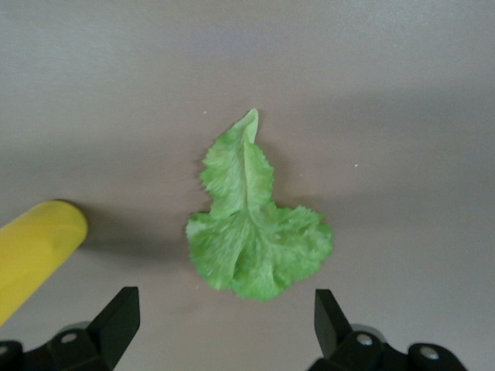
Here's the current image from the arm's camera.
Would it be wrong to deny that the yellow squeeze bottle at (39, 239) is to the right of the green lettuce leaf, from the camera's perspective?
no
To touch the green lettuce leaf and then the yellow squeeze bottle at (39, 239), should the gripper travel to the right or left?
left
